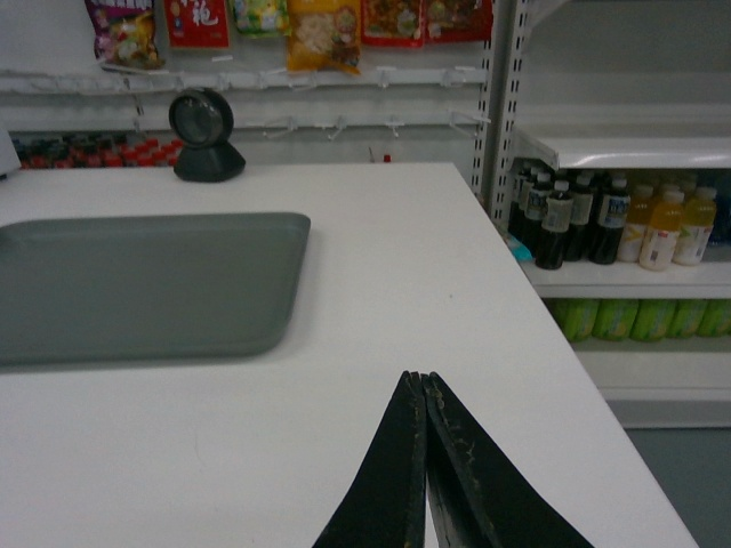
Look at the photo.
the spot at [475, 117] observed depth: 122.2 centimeters.
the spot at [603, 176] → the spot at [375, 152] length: 58.9 centimeters.
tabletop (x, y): [400, 285]
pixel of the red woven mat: No red woven mat in this image.
